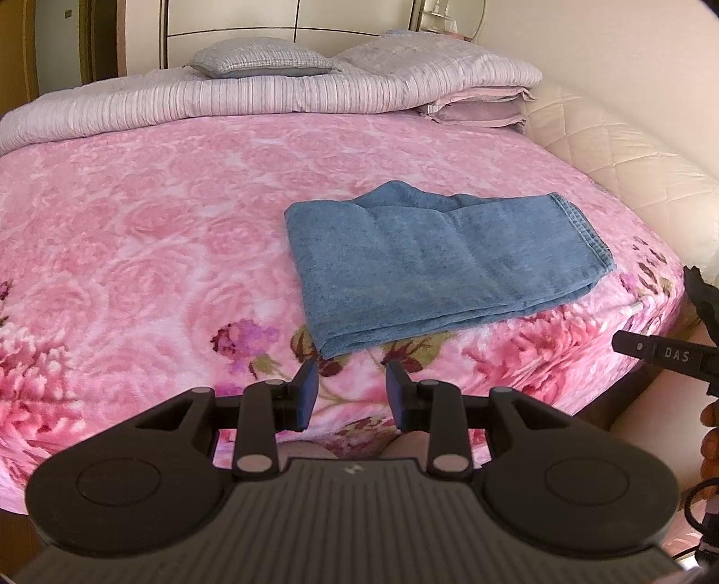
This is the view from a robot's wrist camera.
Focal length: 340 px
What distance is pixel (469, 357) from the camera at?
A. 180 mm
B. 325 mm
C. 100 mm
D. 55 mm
B
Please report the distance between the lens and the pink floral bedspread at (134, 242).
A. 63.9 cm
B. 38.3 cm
B
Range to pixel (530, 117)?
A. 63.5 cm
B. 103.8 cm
B
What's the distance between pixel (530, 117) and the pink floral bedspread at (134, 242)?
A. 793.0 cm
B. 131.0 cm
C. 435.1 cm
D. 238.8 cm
B
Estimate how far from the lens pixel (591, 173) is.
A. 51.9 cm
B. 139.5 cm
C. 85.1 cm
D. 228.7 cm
C
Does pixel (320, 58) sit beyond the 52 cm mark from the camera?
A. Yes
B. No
A
